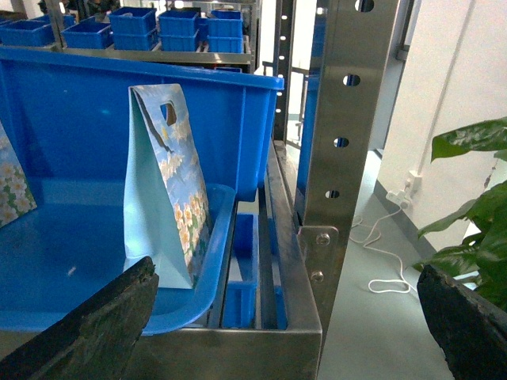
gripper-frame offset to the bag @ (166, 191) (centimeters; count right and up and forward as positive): (-7.8, -4.3, 12.6)
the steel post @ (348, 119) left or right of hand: right
